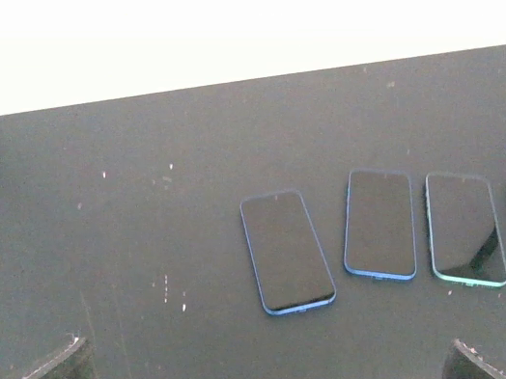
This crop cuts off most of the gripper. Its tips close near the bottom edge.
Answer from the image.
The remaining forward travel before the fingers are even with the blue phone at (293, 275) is ten inches.
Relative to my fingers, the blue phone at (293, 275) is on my right.
